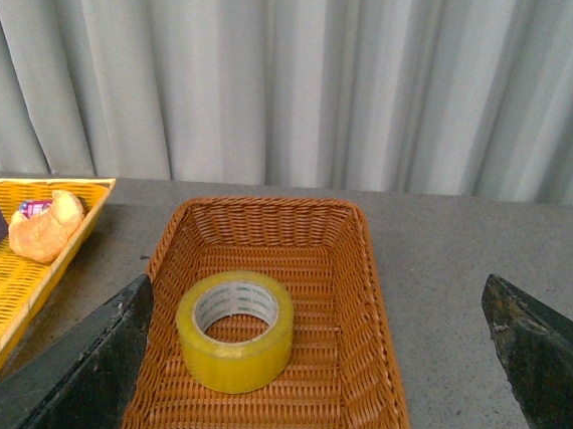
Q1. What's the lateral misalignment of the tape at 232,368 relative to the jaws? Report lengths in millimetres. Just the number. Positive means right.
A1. -46

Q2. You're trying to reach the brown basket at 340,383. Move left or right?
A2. right

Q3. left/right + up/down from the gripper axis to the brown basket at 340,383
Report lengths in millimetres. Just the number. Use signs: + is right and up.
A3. [50, -268]

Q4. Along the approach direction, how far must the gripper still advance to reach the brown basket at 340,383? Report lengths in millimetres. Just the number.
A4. 158

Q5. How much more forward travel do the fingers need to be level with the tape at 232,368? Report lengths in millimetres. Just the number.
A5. 143

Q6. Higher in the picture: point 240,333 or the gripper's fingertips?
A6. the gripper's fingertips

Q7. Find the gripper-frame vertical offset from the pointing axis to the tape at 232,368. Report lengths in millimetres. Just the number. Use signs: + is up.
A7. -227

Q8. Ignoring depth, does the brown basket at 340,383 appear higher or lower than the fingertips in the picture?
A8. lower

